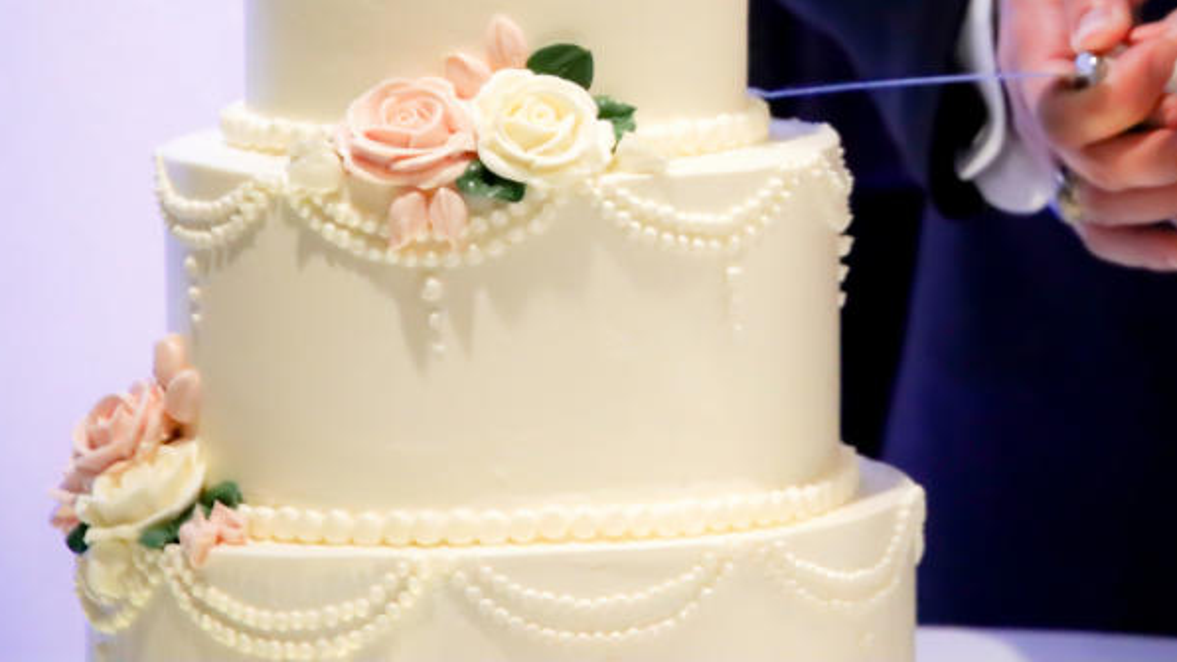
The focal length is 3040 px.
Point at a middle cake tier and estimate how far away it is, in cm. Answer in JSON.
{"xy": [520, 348], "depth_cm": 86.5}
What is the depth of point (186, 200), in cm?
89.5
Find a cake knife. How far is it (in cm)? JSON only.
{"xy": [1079, 76], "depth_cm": 106.2}
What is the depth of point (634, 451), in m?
0.874
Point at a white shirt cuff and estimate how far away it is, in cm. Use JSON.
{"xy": [1000, 141], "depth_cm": 116.3}
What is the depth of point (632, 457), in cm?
87.4
